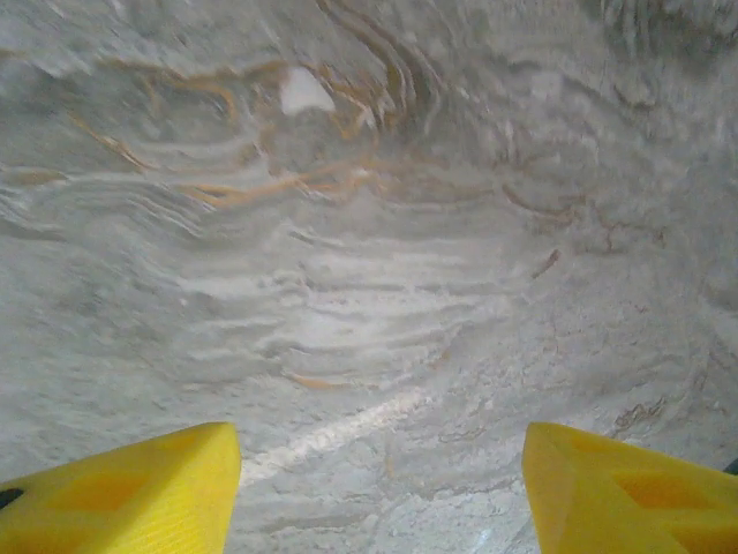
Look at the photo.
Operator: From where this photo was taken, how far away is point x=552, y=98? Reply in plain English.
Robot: Approximately 0.235 m.
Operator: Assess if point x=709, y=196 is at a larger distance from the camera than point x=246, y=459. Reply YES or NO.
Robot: YES
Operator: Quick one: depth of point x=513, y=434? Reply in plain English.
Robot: It's about 0.233 m away.
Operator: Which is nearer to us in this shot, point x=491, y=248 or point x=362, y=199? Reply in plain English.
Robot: Going with point x=362, y=199.
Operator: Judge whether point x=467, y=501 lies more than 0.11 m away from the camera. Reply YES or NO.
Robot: YES
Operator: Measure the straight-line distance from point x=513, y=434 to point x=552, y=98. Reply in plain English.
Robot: ~0.176 m
